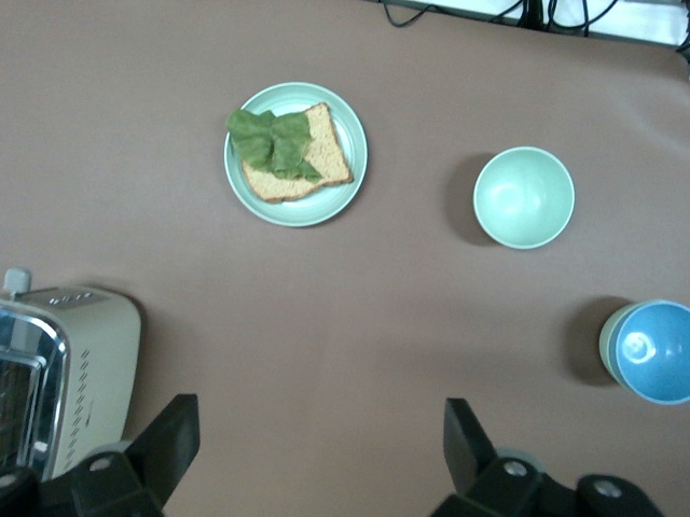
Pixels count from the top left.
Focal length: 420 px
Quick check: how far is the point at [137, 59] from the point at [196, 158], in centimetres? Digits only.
16.7
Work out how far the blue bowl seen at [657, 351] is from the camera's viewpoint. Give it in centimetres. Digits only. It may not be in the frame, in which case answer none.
59.3
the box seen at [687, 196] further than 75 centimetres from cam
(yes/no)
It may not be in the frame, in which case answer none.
none
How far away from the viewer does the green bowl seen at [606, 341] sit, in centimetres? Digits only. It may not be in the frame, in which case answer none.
57.6
